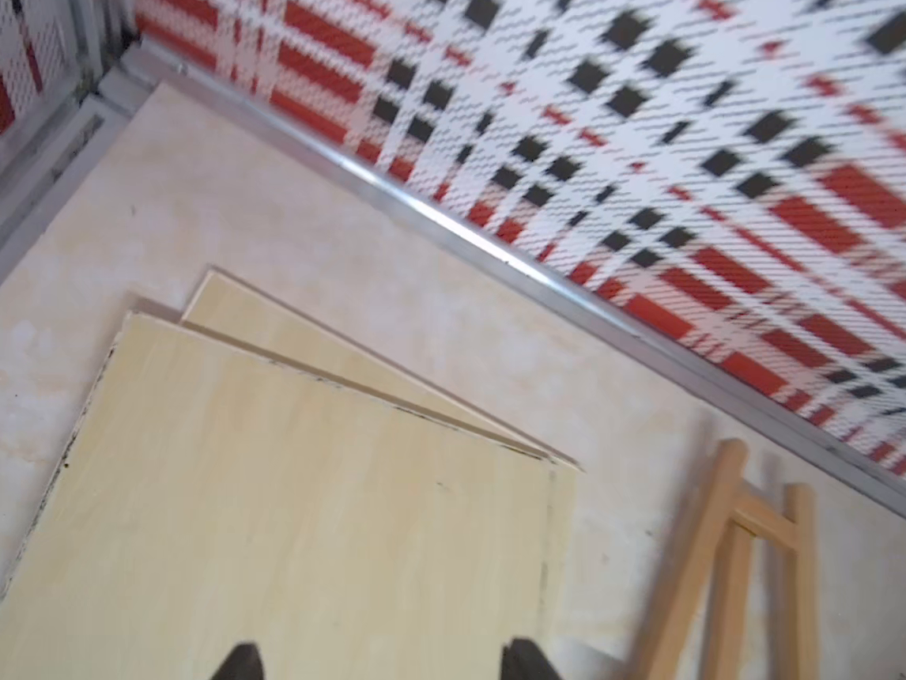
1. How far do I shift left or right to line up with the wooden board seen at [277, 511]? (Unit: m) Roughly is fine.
Left: 0.06 m.
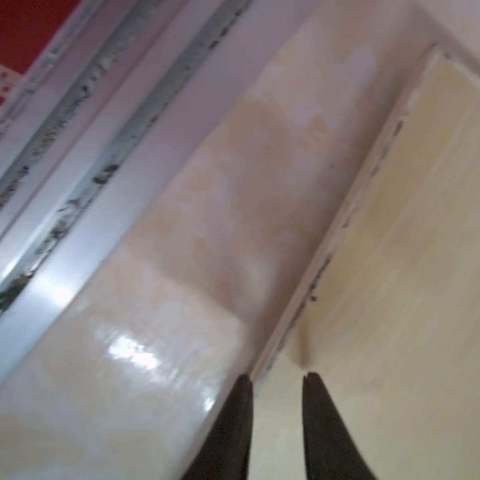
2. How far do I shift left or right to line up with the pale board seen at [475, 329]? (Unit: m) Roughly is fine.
Right: 0.08 m.
